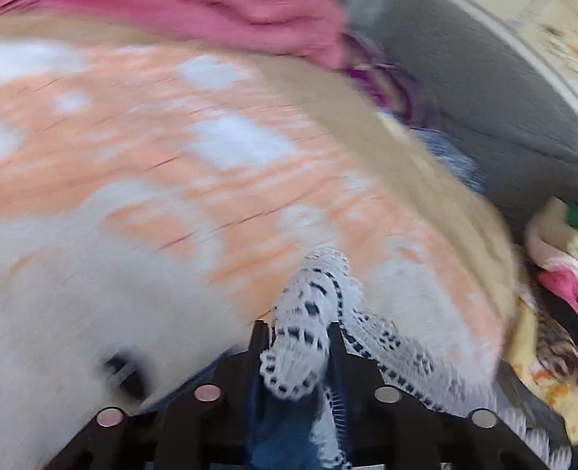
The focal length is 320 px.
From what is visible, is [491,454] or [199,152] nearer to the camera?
[491,454]

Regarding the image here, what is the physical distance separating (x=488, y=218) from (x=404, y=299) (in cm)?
73.2

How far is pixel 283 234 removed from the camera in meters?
0.293

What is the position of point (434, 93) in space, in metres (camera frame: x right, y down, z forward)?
(0.592, -0.593, 1.151)

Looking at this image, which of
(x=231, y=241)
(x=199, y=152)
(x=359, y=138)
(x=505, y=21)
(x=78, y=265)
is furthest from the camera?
(x=505, y=21)

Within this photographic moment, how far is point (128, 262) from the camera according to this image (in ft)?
0.629

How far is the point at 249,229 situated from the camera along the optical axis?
27.2 cm

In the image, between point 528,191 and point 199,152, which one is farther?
point 528,191

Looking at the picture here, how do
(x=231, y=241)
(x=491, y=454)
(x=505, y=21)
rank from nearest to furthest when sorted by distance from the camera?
(x=491, y=454), (x=231, y=241), (x=505, y=21)

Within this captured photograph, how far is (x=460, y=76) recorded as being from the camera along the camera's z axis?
1.083 m

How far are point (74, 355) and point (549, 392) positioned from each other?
95.6cm

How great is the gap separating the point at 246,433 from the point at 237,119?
1.222 ft

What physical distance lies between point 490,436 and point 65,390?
17.9 centimetres

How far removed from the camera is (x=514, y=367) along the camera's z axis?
60.8cm

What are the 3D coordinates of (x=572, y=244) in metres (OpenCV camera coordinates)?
(0.838, 0.014, 0.681)

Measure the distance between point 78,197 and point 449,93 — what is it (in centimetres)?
134.7

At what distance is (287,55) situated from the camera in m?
0.818

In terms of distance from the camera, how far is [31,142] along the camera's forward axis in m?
0.194

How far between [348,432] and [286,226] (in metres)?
0.245

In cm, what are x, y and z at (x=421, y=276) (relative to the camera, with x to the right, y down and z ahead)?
(16.6, 5.0, 37.9)

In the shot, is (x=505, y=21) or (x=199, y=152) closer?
(x=199, y=152)

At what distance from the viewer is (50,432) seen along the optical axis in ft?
0.337

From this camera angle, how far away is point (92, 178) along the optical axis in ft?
0.697
